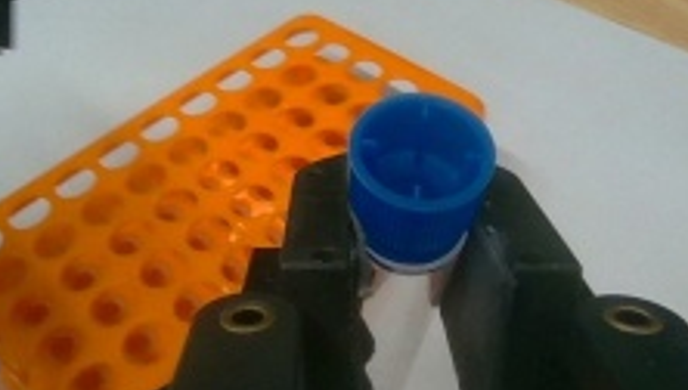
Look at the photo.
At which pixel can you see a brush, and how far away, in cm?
I can't tell, because I don't see any brush.
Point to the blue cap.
<423, 171>
